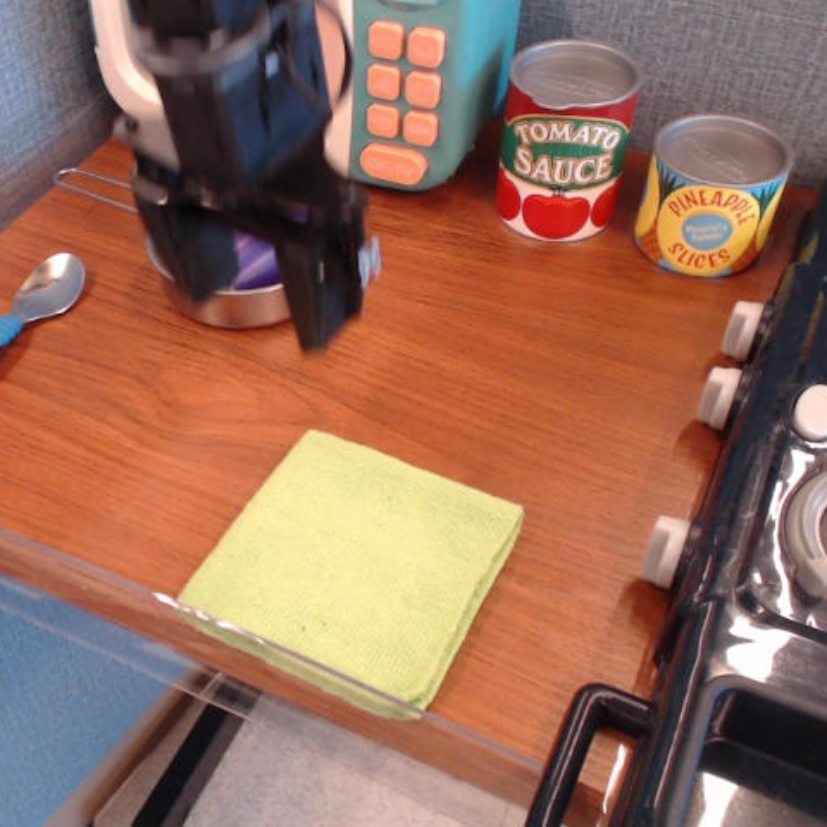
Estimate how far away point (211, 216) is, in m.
0.354
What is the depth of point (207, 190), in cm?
32.9
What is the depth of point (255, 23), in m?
0.298
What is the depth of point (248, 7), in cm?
29.8
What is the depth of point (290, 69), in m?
0.319
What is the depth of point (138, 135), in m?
0.353
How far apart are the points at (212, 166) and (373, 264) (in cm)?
5.8
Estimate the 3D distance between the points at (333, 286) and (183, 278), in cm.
6.8
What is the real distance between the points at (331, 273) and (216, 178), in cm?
4.6
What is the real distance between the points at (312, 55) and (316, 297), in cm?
7.4
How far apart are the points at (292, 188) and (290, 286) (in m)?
0.033
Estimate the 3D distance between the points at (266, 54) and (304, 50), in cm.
1.8
